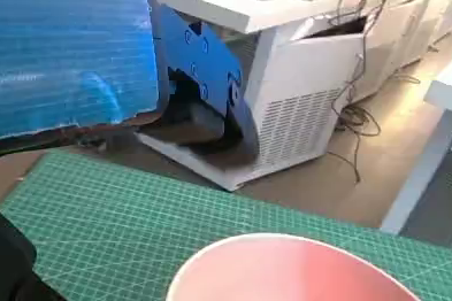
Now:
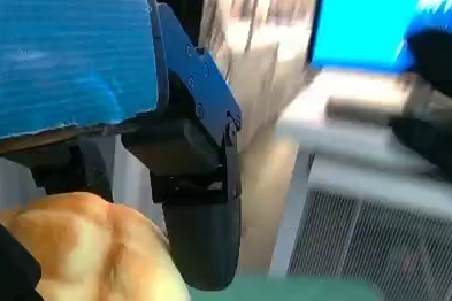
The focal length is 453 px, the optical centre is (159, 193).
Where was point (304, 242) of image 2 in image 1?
[427, 206]
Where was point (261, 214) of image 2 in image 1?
[379, 167]
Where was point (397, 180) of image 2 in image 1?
out of view
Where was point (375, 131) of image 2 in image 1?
out of view
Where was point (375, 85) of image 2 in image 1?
out of view
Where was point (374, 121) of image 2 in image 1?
out of view
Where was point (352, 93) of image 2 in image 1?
out of view
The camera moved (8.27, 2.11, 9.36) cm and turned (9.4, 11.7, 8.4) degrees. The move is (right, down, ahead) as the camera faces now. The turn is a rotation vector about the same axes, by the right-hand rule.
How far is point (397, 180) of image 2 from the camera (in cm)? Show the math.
Same point in image 1: out of view, so can't triangulate
Depth by eye ≈ 98.0 cm
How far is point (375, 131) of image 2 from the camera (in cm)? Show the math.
Same point in image 1: out of view, so can't triangulate
Depth by eye ≈ 95.5 cm
